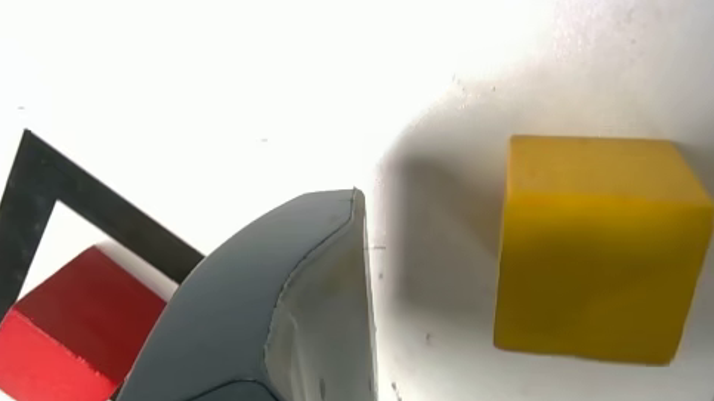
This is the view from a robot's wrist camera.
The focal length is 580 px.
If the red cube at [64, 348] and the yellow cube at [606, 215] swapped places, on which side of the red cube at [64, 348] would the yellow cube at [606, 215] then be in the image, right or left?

left

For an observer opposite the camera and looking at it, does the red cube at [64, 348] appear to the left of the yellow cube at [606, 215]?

no

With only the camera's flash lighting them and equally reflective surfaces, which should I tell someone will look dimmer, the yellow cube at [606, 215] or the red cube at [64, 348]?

the red cube

